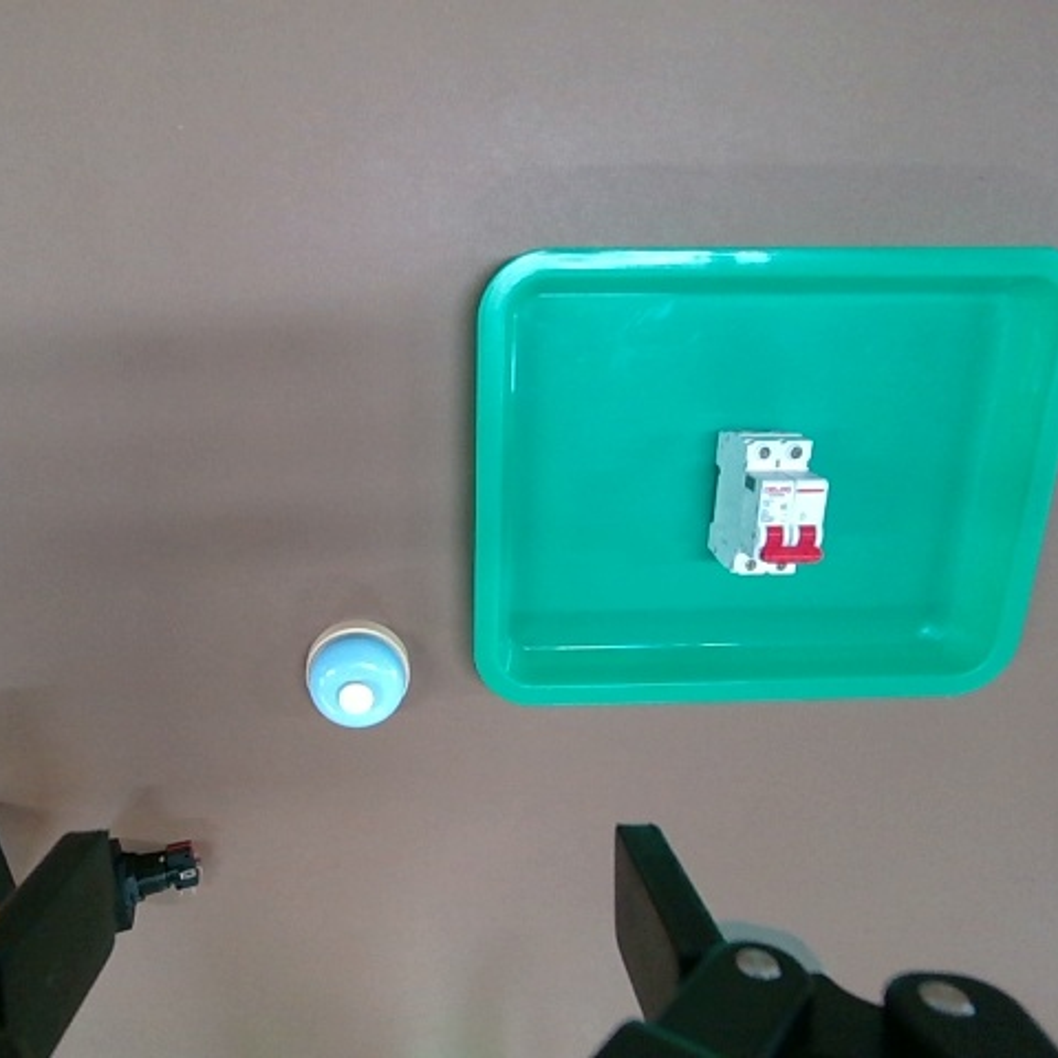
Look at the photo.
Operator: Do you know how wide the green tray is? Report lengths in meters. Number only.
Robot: 0.332
